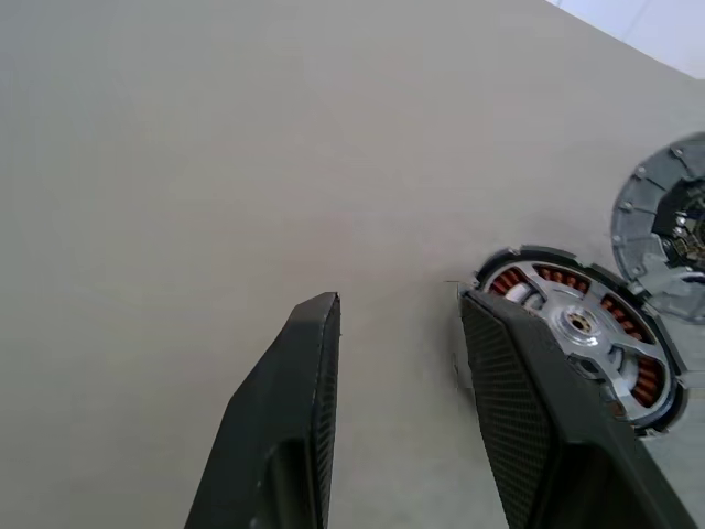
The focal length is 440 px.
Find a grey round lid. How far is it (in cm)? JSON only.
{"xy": [659, 206], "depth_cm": 19.6}
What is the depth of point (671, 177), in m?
0.19
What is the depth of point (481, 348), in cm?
8.8
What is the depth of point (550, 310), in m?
0.20
